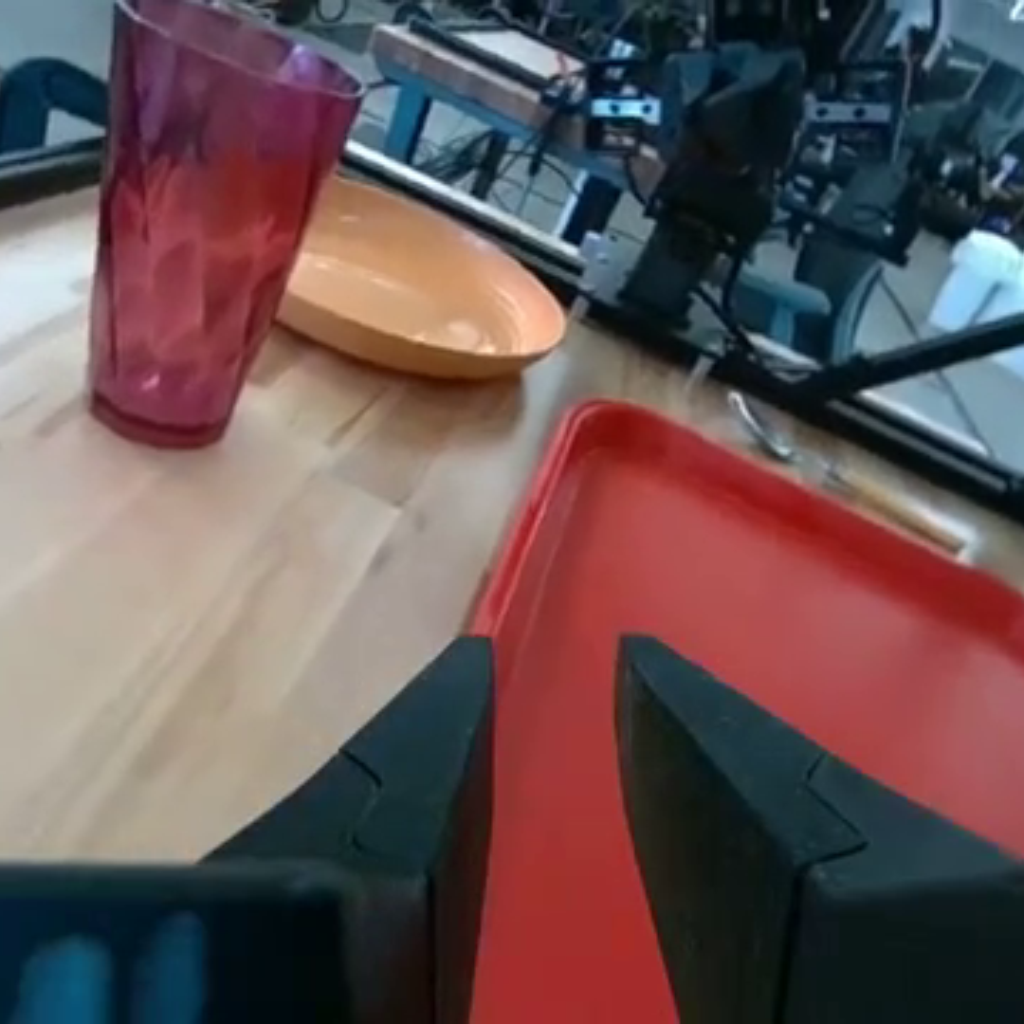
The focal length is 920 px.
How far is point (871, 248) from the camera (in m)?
1.79
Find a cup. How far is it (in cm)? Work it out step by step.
Position in the image: (231, 100)
Opposite edges: (101, 216), (302, 233)
Span in the image = √((302 - 101)² + (233 - 216)²) = 202 px
True span ≈ 7.4 cm
Depth = focal length × true span / span in the image = 920 × 7.4 / 202 = 33.7 cm
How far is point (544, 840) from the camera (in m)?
0.30
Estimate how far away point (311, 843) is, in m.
0.06
